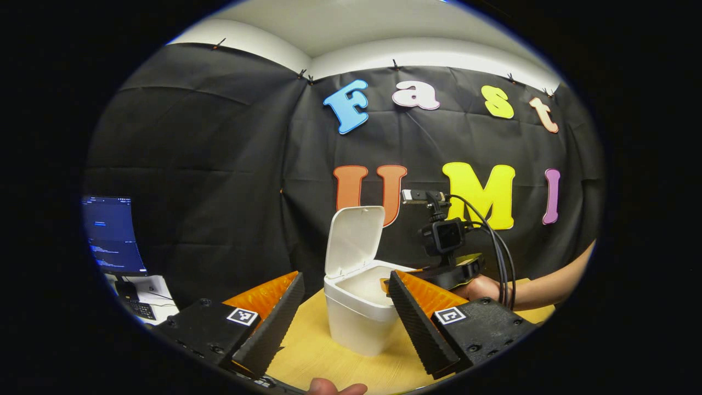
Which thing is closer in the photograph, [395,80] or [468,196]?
[468,196]

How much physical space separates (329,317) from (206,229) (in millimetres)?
587

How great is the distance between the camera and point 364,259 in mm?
431

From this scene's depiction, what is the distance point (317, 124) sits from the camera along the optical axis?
791mm

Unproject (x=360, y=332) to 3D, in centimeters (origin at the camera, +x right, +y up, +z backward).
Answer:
(2.0, -32.0, -27.9)

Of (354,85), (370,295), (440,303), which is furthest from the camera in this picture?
(354,85)

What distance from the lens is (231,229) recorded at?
60.2 centimetres

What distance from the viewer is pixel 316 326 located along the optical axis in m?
0.39

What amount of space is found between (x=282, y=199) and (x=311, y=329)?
0.66 m

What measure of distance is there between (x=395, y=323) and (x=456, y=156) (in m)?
0.66

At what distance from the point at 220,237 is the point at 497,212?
1.11 metres

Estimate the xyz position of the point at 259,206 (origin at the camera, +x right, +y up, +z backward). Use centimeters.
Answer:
(-40.8, -1.9, -70.7)

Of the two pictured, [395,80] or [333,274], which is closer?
[333,274]

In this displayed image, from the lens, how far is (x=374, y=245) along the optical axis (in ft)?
1.49

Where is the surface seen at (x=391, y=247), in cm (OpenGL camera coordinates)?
(16.0, -20.1, -65.8)

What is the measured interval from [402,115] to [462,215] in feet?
1.75

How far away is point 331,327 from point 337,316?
0.08 meters

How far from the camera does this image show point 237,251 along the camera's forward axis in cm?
61.7

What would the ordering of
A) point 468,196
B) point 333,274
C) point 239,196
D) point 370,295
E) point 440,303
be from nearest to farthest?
point 440,303 → point 333,274 → point 370,295 → point 468,196 → point 239,196

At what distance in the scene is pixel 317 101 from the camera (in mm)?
811

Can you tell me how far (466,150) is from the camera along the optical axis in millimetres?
564

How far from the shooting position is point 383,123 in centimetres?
68.9

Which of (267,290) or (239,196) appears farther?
(239,196)
